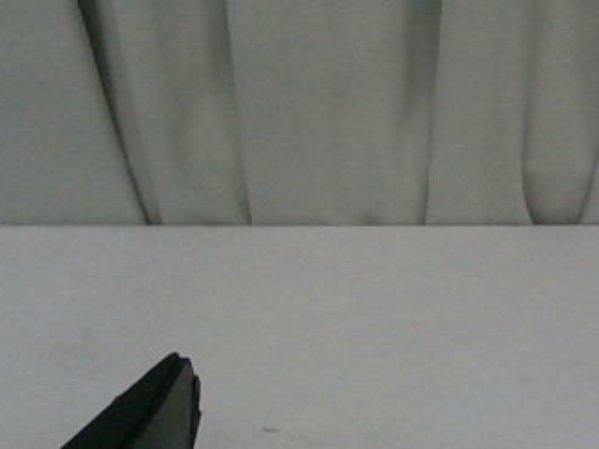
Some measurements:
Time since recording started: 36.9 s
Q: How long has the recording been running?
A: The recording has been running for 36.9 s.
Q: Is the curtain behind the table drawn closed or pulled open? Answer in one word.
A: Closed
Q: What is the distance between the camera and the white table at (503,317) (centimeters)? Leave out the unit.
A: 49.8
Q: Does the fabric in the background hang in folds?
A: Yes, the fabric in the background hangs in vertical folds.
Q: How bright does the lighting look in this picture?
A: The lighting looks rather dim and muted.
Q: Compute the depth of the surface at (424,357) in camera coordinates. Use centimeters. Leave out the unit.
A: 47.4
